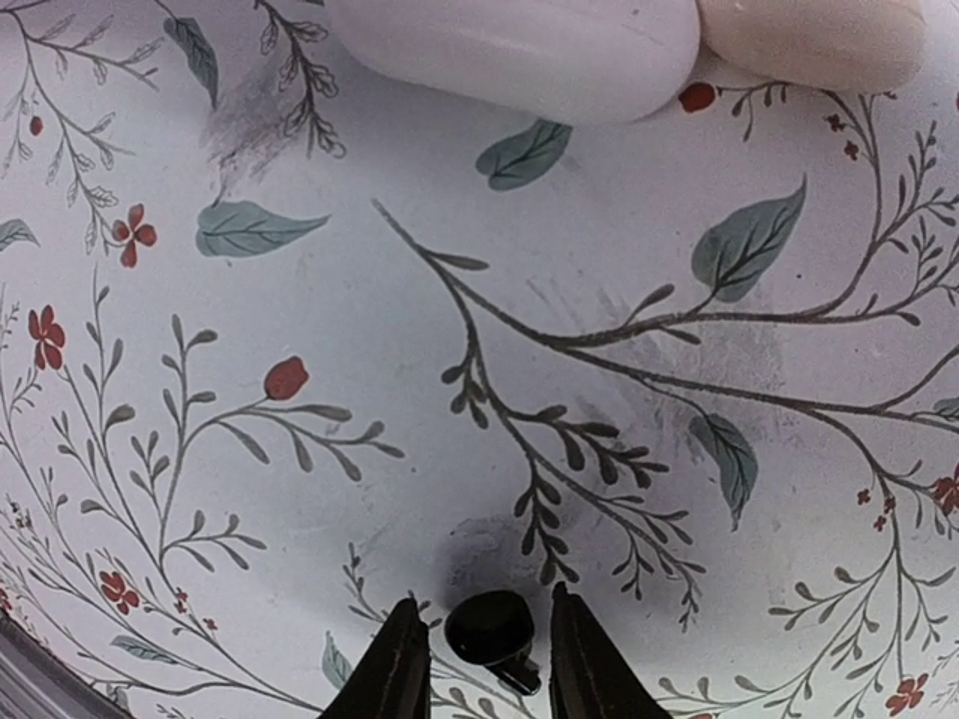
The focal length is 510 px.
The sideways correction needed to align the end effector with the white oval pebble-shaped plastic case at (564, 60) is 1 centimeter right.
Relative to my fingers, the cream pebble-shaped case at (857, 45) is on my right.
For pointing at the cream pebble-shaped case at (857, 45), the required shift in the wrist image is up.
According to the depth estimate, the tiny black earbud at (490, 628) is 10 centimeters from the camera.
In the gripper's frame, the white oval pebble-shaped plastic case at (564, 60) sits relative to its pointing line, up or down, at 10 centimeters up.
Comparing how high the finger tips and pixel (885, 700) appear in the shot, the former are higher.
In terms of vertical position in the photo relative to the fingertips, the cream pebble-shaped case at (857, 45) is further up.
